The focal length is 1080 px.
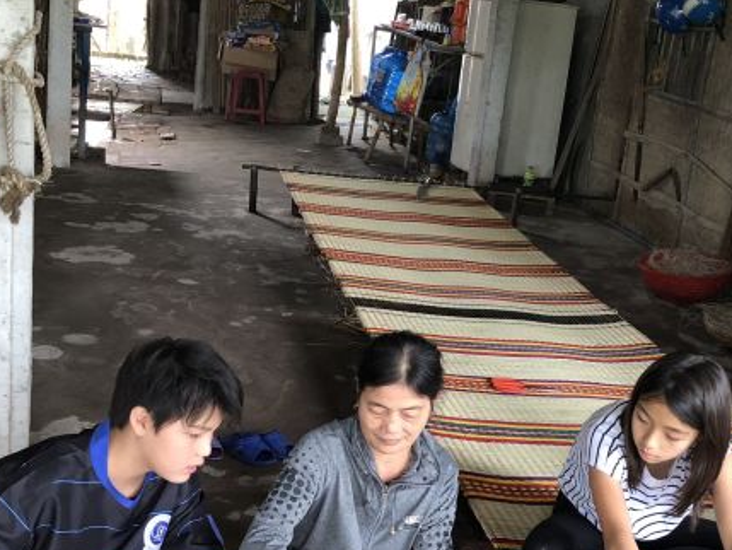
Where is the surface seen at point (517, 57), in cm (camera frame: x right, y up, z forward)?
(108, 153, 773)

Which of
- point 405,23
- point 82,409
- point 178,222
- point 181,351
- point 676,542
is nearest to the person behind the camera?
point 181,351

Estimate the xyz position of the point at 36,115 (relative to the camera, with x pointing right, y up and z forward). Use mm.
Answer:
(-823, 396, 2774)

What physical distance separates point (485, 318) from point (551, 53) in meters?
4.09

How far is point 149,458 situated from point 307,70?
9.63 meters

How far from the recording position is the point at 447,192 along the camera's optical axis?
253 inches

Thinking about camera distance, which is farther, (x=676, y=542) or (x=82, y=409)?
(x=82, y=409)

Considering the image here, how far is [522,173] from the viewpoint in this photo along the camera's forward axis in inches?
313

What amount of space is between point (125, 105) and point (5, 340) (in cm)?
876

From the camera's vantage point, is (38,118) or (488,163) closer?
(38,118)

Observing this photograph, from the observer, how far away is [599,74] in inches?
301

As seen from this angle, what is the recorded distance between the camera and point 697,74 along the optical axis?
655cm

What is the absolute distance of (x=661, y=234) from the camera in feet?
22.4

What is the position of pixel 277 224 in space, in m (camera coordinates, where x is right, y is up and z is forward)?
(-0.54, 0.30, 6.61)

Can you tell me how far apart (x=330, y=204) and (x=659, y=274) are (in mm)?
1734

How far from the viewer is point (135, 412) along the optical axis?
1.76 m

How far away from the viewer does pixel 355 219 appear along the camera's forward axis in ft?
17.7

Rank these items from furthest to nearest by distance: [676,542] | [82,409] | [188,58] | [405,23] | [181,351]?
[188,58] > [405,23] > [82,409] > [676,542] > [181,351]

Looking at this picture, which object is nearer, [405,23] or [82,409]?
[82,409]

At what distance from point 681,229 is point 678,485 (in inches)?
176

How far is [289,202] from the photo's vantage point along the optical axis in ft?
23.9

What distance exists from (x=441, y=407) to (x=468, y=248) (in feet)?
6.75

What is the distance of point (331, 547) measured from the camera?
2158 mm
